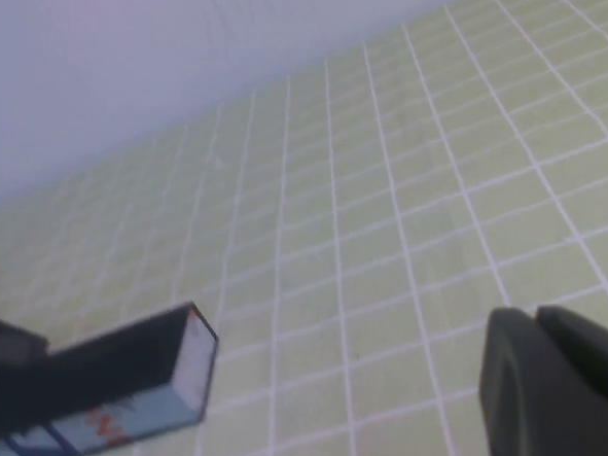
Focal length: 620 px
In this image, the depth of the point at (202, 191) is roughly 61.1 cm.
The point at (18, 164) appears at a camera distance of 83.9 cm.
From where the picture was taken, the point at (70, 175) is about 83.3 cm away.
Relative to the camera, the point at (364, 391) sits at a depth of 33.5 cm.
The point at (445, 269) is at a depth of 37.7 cm.
The z-distance from the camera to the point at (284, 119) is 65.8 cm.
Going straight from the point at (20, 132) to the point at (445, 269) covers 64.1 cm.
